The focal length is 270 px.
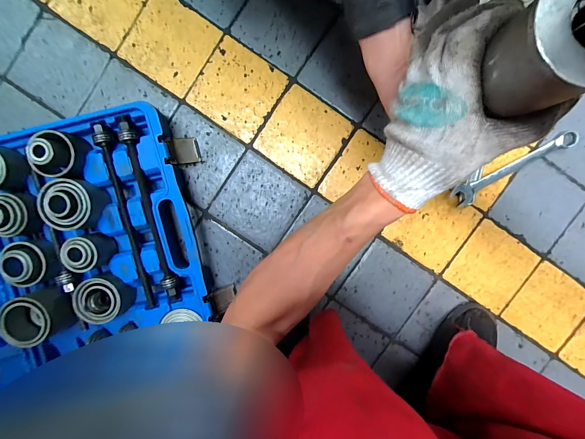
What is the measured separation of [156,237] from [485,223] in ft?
2.11

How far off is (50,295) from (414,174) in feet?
2.06

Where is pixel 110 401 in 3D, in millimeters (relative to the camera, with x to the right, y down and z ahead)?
(-301, 302, 447)

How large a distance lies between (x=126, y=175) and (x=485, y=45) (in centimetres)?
55.6

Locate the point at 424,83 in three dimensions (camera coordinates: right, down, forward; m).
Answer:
(0.111, -0.114, 0.227)

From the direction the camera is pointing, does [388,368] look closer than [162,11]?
No

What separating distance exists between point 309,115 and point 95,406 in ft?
2.04

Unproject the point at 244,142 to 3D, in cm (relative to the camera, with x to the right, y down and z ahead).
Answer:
(-9.3, -15.2, 53.0)

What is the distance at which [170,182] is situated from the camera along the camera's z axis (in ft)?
1.58

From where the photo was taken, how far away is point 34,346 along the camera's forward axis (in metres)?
0.47

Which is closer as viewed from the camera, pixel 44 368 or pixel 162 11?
pixel 44 368

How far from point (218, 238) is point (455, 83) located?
466 mm

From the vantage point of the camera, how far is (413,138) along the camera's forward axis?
235 millimetres

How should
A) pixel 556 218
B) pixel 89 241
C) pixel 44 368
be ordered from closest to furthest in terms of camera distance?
1. pixel 44 368
2. pixel 89 241
3. pixel 556 218

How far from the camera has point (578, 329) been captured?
0.57 m

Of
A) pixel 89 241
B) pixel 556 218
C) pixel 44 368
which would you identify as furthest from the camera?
pixel 556 218

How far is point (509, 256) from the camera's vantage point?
1.820 feet

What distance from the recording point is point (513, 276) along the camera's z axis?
557 millimetres

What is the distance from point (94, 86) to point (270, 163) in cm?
36.5

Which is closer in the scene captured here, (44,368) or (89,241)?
(44,368)

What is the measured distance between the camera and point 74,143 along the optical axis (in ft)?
1.58

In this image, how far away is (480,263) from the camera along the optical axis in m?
0.56

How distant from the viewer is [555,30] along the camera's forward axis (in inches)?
5.94
